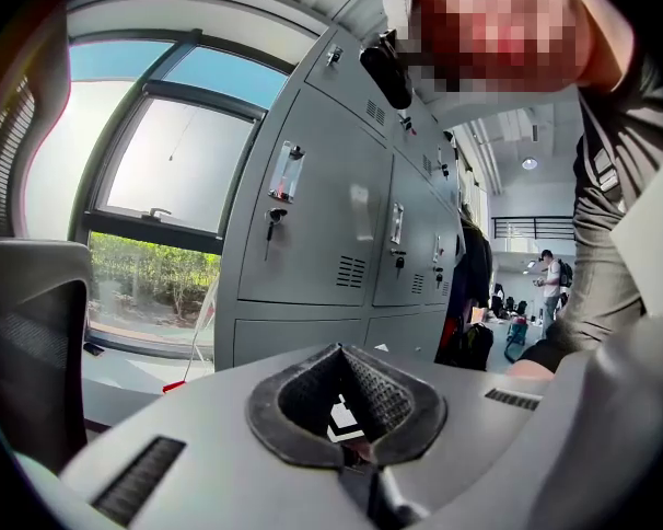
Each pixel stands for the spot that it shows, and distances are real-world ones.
The spot at (380, 248) and the spot at (418, 318) are 32.9 centimetres apart.
The straight-line distance between the spot at (372, 405) and the spot at (457, 129) is 577.0 centimetres.
The spot at (418, 318) lies at roughly 52.4 centimetres from the camera.
In camera coordinates, the spot at (372, 405) has a depth of 7.1 centimetres.
